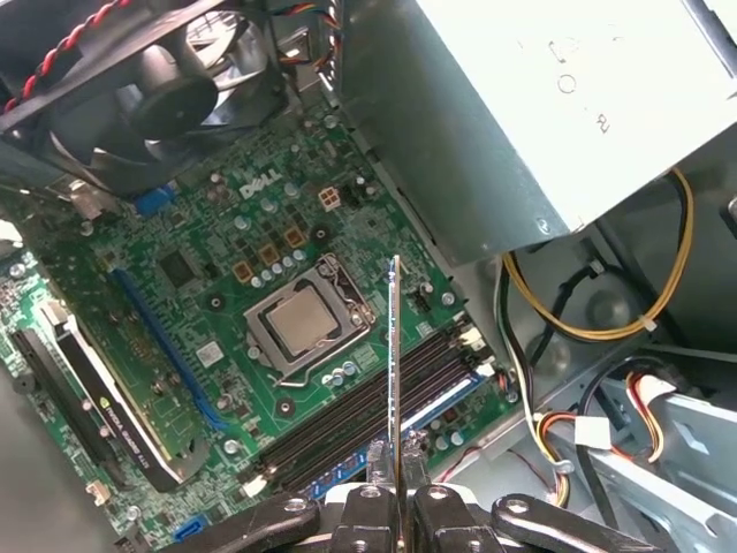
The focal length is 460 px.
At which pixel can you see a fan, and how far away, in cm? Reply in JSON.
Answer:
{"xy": [174, 104], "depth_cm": 17.4}

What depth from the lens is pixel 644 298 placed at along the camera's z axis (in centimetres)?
30.2

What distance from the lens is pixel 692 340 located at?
283mm

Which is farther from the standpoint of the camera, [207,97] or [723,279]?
[723,279]

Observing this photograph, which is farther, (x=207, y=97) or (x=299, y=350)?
(x=299, y=350)

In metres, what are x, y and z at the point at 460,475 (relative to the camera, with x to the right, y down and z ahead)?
(0.060, 0.124, 0.293)

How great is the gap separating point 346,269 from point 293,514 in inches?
7.77

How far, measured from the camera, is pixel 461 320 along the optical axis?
0.276 meters

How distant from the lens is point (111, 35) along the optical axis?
13.3 centimetres

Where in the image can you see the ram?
[394,369]

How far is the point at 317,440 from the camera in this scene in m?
0.268

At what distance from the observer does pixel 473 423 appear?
0.925 feet

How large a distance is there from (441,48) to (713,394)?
0.658ft

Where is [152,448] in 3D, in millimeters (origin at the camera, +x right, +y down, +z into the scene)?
(-94, 73, 198)

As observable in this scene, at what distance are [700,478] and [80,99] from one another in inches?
13.26

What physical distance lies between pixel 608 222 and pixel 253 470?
0.873 feet

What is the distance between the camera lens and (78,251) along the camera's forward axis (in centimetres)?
23.6

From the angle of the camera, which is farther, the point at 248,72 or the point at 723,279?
the point at 723,279

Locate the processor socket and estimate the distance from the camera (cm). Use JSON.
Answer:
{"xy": [305, 324], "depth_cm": 27.1}

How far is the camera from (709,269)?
235 millimetres
